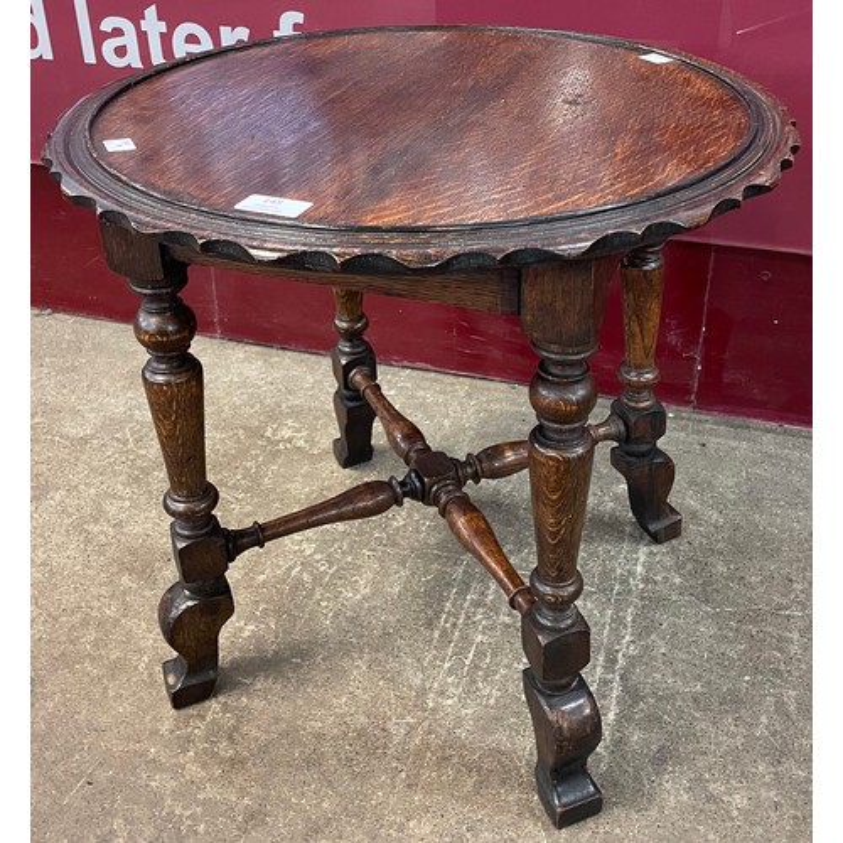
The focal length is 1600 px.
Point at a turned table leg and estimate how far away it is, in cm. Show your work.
Position in the image: (562, 525)
Opposite edges: (562, 267), (562, 823)
Apparent size = 823 - 267 = 556 px
True size ~ 42.3 cm
Depth = focal length * true size / apparent size = 1600 * 42.3 / 556 = 121.7 cm
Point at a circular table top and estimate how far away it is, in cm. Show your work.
Position in the image: (424, 149)
Opposite edges: (44, 154), (793, 139)
Apparent size = sqrt((793 - 44)**2 + (154 - 139)**2) = 749 px
True size ~ 57.3 cm
Depth = focal length * true size / apparent size = 1600 * 57.3 / 749 = 122.4 cm
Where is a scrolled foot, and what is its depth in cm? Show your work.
Position in the image: (565, 749)
Opposite edges: (528, 668), (572, 823)
Apparent size = sqrt((572 - 528)**2 + (823 - 668)**2) = 161 px
True size ~ 13.1 cm
Depth = focal length * true size / apparent size = 1600 * 13.1 / 161 = 130.2 cm
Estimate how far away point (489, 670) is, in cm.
146.2
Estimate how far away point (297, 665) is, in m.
1.48
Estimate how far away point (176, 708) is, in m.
1.43
